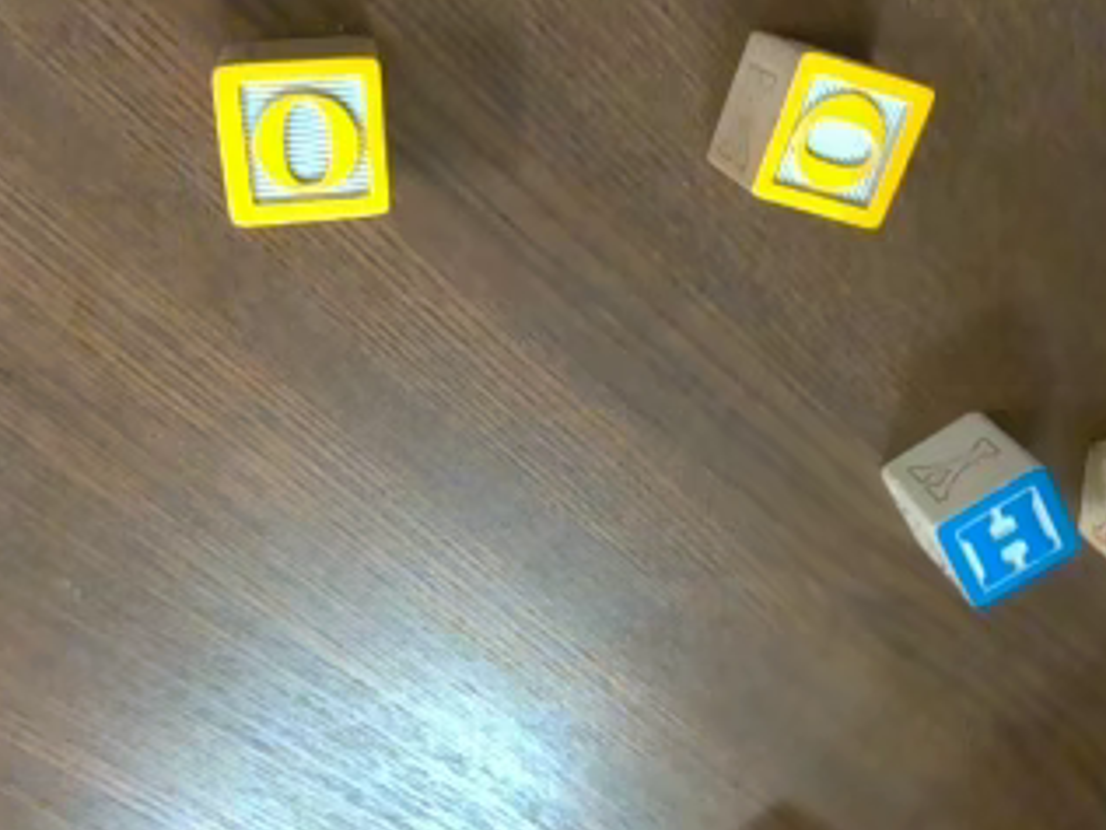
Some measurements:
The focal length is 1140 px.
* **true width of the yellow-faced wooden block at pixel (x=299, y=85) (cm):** 3.0
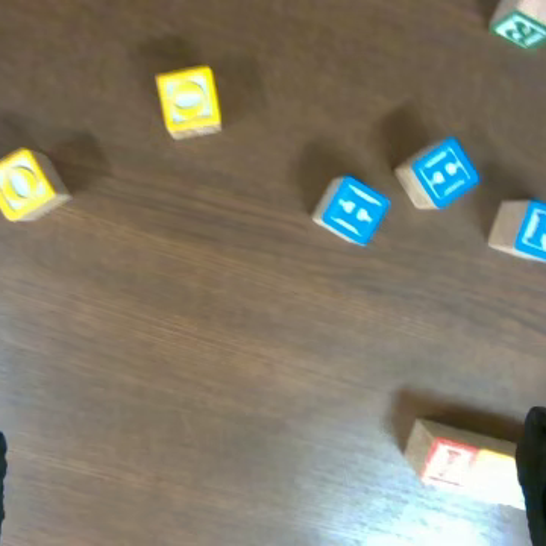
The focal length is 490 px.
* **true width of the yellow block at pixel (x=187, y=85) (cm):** 3.1
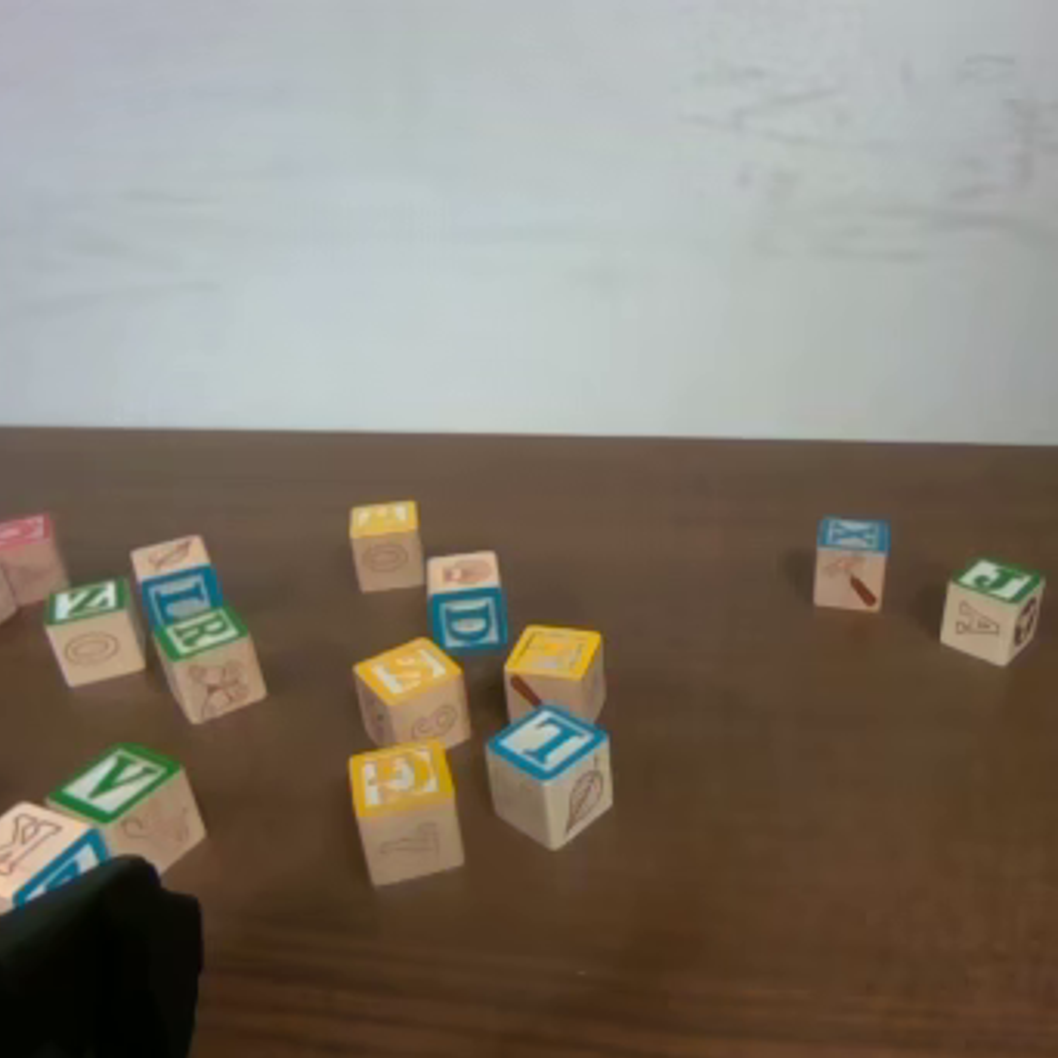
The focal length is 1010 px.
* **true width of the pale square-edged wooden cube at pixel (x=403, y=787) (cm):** 3.0
